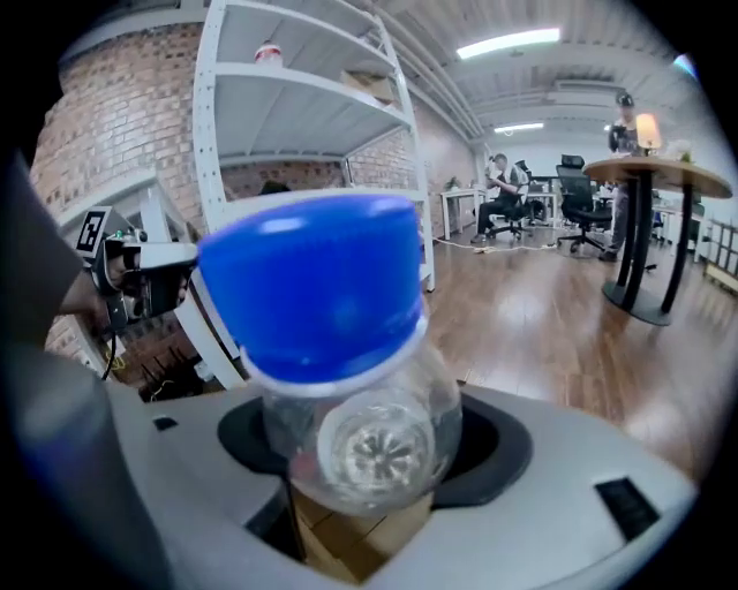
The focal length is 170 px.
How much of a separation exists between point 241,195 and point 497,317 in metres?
1.427

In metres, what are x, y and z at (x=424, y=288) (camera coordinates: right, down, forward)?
(0.356, -0.016, 1.097)

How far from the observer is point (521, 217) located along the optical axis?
6.545 feet

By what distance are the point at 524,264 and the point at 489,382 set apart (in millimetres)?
1315

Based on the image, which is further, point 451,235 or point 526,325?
point 451,235

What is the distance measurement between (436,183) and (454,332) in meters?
2.451

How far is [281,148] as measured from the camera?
29.11 inches

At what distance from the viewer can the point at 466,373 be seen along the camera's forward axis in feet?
1.599

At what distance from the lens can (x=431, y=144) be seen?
208.3cm

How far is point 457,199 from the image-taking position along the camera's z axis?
2757 millimetres

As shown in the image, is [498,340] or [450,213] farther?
[450,213]

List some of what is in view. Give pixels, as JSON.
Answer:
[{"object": "bottle", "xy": [346, 425]}]

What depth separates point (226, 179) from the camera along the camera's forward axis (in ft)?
2.156

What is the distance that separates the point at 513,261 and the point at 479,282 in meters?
0.670

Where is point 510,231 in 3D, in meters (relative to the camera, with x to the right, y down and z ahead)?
(2.198, -0.944, 2.216)

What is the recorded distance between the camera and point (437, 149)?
2.217 meters

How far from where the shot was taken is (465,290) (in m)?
0.994

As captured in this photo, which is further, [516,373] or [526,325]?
[526,325]
